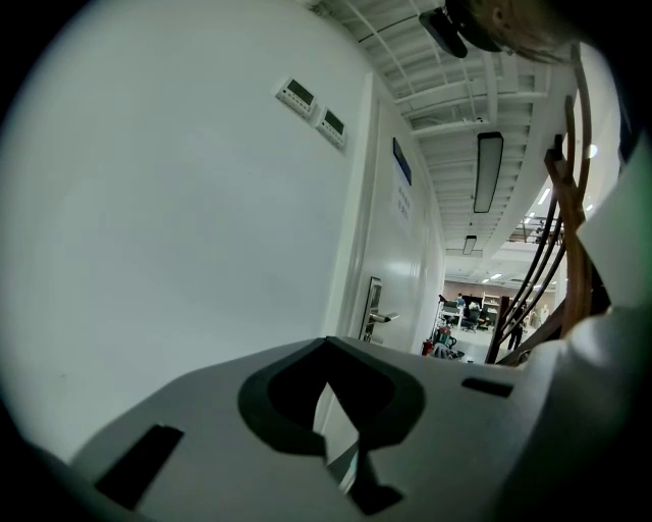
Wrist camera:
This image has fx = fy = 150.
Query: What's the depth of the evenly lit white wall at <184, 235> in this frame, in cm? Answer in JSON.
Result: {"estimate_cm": 15.0}
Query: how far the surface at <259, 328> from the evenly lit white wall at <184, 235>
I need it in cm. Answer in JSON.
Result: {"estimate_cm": 17.7}
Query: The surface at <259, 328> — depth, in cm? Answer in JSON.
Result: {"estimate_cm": 23.0}
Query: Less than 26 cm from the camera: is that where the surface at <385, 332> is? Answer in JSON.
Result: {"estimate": false}
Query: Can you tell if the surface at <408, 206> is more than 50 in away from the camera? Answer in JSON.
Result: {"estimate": false}
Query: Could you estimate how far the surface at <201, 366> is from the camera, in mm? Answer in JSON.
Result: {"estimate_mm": 161}
